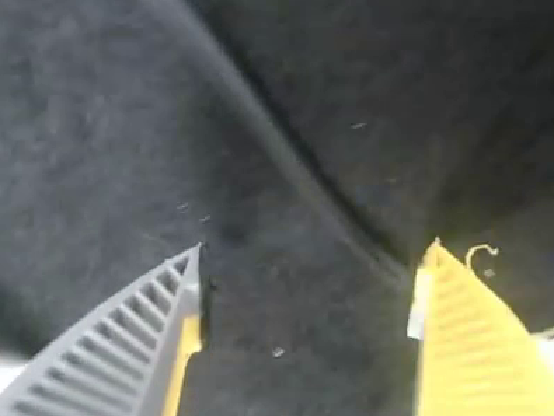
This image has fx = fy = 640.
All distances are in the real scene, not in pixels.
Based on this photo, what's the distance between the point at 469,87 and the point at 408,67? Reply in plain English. The real-world distance between the point at 469,87 and the point at 408,67 is approximately 0.012 m.
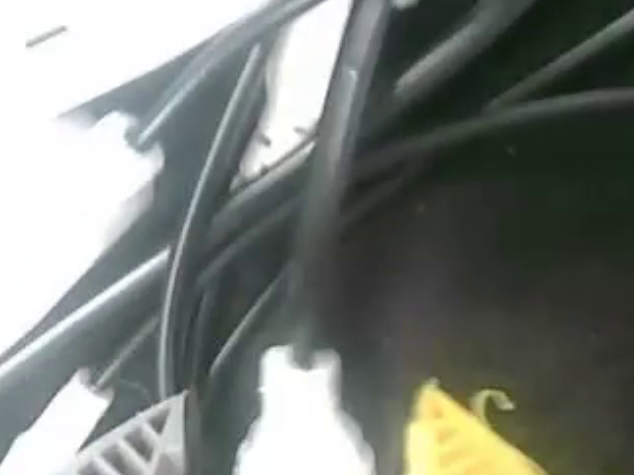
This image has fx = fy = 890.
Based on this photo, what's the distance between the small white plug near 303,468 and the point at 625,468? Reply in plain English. The real-world distance between the small white plug near 303,468 and the point at 625,468 is approximately 0.061 m.
